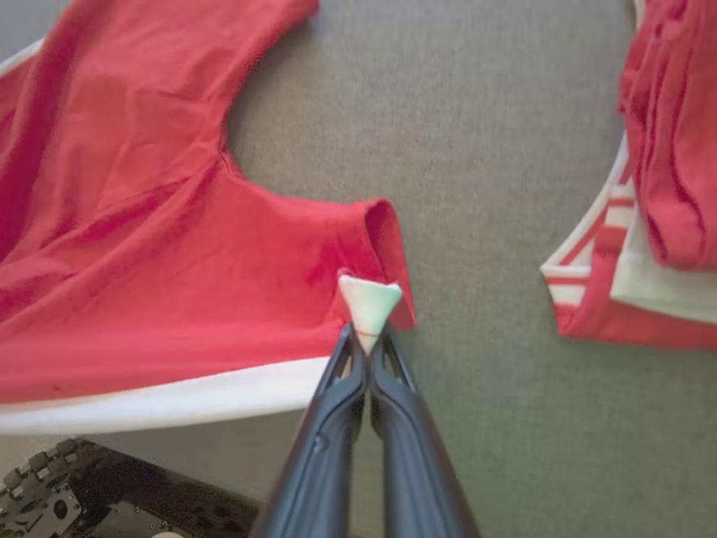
does the point at (35,296) sit further than 470 mm away from the lens
Write 1 for yes and 0 for no.

0

does the point at (455,130) sit further than 300 mm away from the lens
Write 1 for yes and 0 for no.

0

does the point at (411,216) sit further than 100 mm away from the lens
Write 1 for yes and 0 for no.

1

does the point at (444,159) sit further than 100 mm away from the lens
Write 1 for yes and 0 for no.

1

does the point at (486,320) sit further than 95 mm away from the lens
Write 1 for yes and 0 for no.

1

does the point at (10,318) sit further than 100 mm away from the lens
Write 1 for yes and 0 for no.

1

Range to the point at (630,501)?

Roughly 150 mm.

